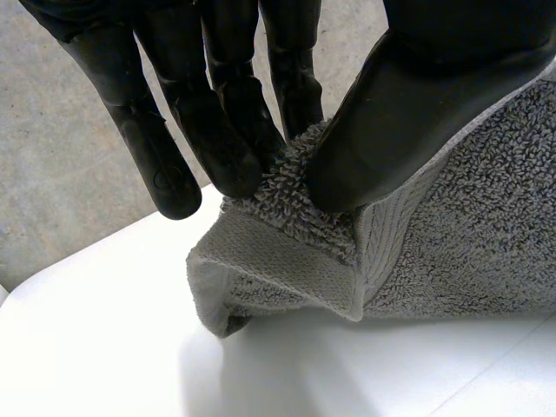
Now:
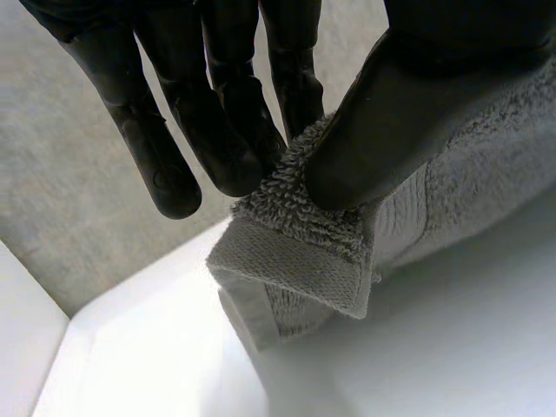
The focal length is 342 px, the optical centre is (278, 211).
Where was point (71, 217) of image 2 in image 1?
[10, 176]
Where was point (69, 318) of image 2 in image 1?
[8, 291]
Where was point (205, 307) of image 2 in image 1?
[153, 303]
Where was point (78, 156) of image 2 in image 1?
[18, 103]
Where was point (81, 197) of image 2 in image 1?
[22, 153]
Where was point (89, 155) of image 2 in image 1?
[33, 103]
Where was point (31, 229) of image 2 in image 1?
out of view
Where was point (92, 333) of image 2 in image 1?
[25, 315]
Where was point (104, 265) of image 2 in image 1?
[52, 234]
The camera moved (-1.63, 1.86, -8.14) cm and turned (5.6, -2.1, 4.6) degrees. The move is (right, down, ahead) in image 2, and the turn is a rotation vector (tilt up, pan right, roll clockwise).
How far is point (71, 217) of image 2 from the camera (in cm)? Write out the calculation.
Same point in image 1: (10, 176)
Lens distortion: small
Corrected for the turn = (10, 176) rotated by (-5.6, 2.1, -4.6) degrees = (30, 230)
Shift in x = 30 - 71 = -41 px
Pixels from centre = 30 - 278 = -248 px
Depth = (focal length × move right - pixels from centre × move ahead) / shift = (342 × (-1.63) - (-248) × (-8.14)) / (-41) = (-557.46 - 2018.72) / (-41) = -2576.18 / (-41) = 62.8 cm
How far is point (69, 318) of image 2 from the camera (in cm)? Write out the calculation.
Same point in image 1: (8, 291)
Lens distortion: small
Corrected for the turn = (8, 291) rotated by (-5.6, 2.1, -4.6) degrees = (28, 346)
Shift in x = 28 - 69 = -41 px
Pixels from centre = 28 - 278 = -250 px
Depth = (focal length × move right - pixels from centre × move ahead) / shift = (342 × (-1.63) - (-250) × (-8.14)) / (-41) = (-557.46 - 2035) / (-41) = -2592.46 / (-41) = 63.2 cm
